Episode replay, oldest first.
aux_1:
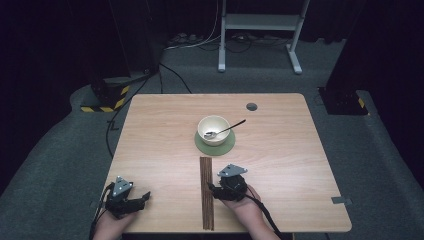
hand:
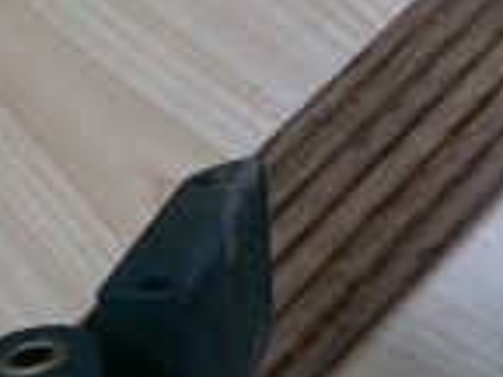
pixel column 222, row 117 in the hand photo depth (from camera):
158 mm
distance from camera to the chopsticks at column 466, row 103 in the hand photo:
143 mm
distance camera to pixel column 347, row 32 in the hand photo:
163 mm
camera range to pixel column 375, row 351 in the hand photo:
125 mm
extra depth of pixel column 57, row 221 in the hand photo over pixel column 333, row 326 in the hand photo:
24 mm
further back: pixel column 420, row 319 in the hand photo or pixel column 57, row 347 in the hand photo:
pixel column 420, row 319 in the hand photo
